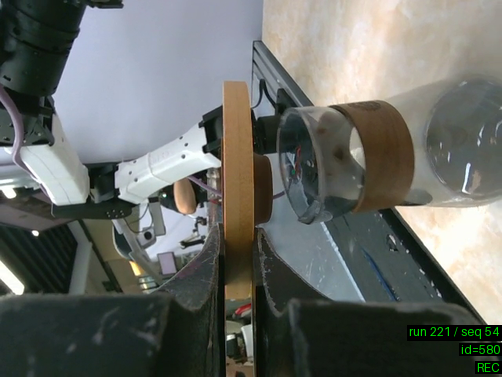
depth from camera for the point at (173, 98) 75.3 centimeters
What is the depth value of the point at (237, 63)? 73.4 centimeters
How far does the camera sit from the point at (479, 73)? 19.9 centimeters
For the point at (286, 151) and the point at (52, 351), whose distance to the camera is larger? The point at (286, 151)
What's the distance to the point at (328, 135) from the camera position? 15.9 centimeters
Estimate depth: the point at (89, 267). 444.8 centimeters
